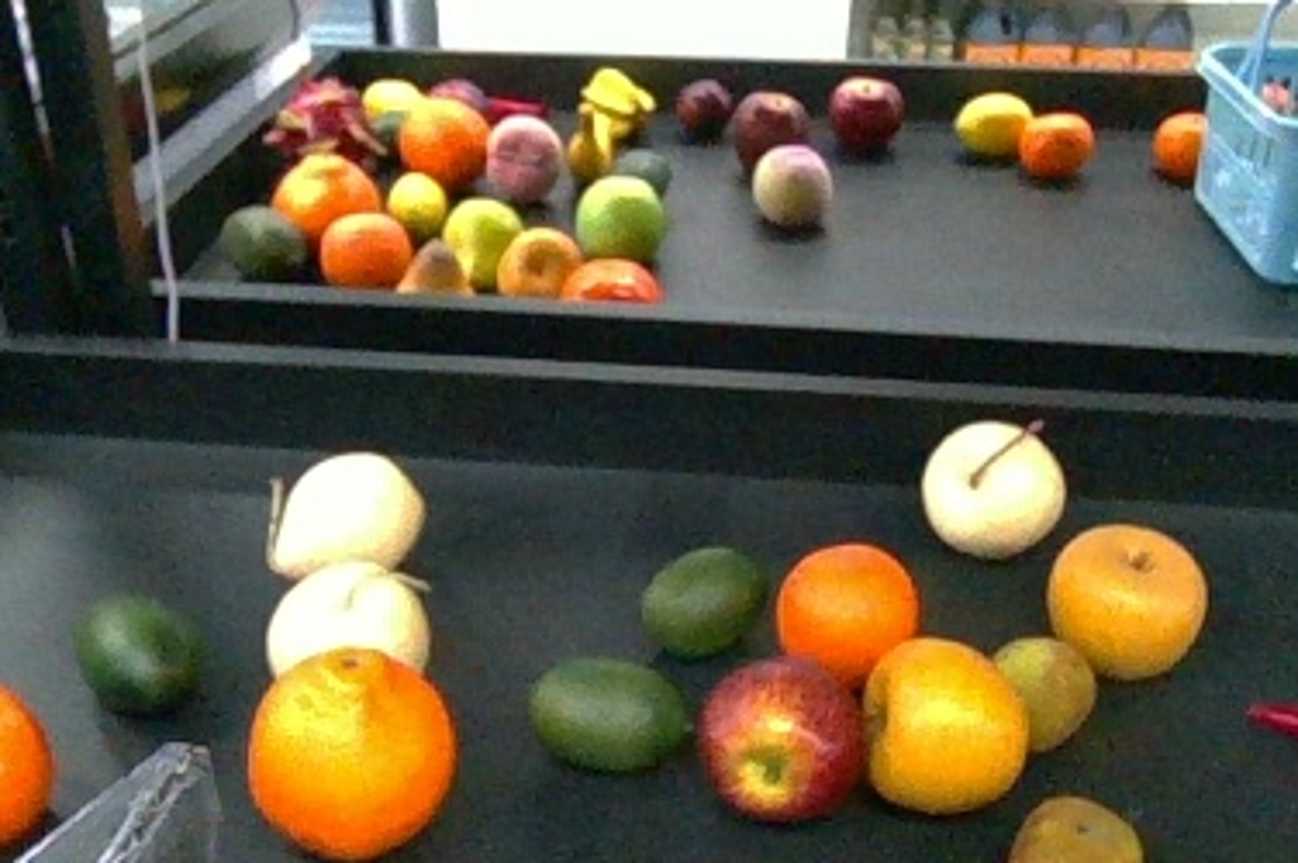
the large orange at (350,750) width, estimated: 9.5 cm
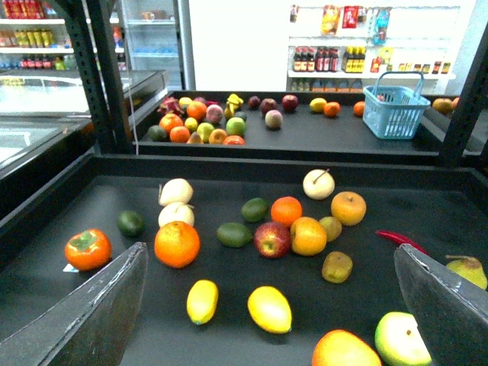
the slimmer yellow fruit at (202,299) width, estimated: 5.4 cm
